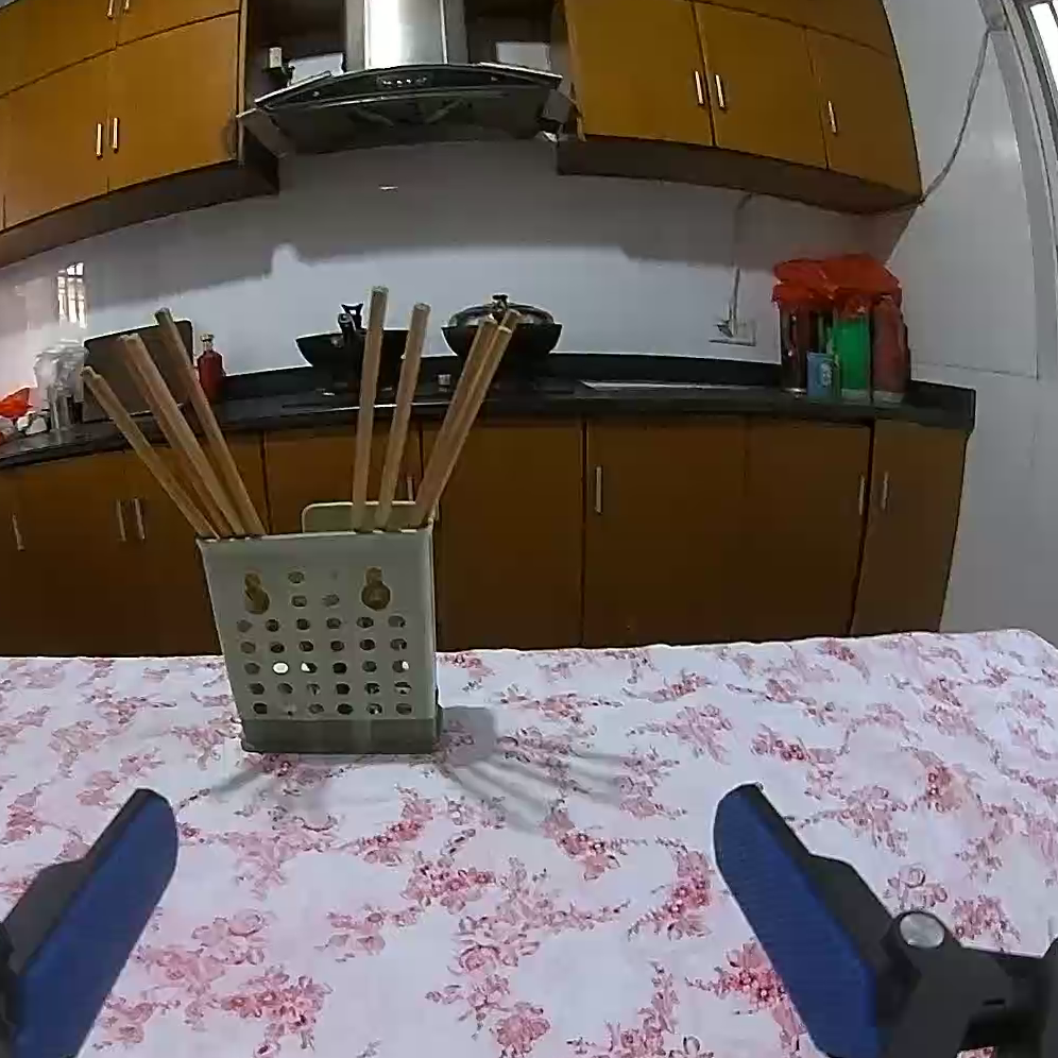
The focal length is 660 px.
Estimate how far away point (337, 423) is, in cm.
146.9
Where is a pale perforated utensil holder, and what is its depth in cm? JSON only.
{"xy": [324, 615], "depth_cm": 37.0}
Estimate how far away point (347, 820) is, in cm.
34.5
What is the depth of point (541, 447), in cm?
148.2
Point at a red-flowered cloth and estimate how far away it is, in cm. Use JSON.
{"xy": [472, 989], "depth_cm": 23.7}
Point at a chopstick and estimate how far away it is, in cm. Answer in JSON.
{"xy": [241, 499], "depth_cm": 34.4}
